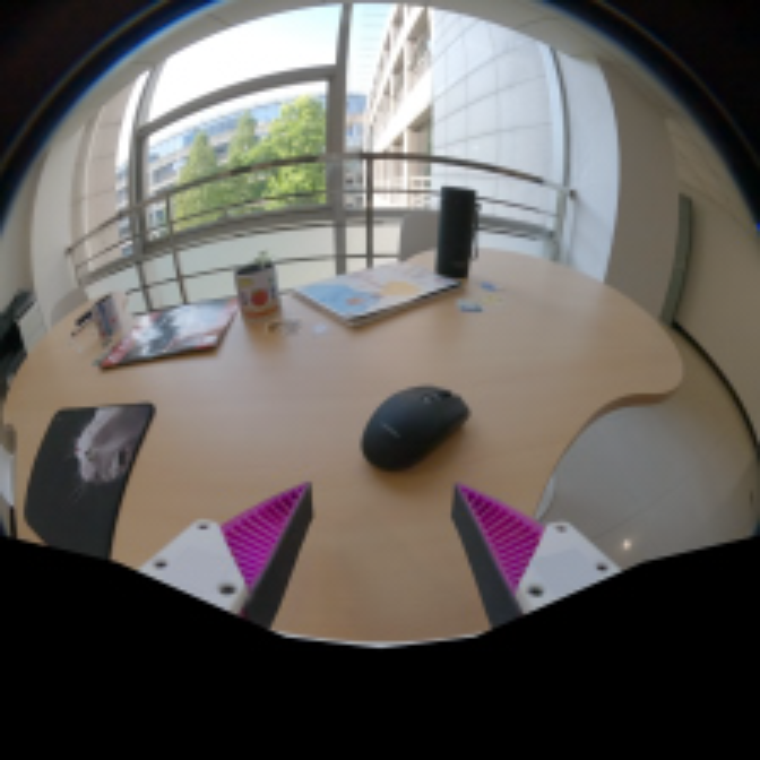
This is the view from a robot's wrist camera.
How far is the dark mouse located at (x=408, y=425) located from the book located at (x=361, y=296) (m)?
0.321
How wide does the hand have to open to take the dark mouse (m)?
0.057
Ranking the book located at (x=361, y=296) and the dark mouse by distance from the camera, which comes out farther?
book
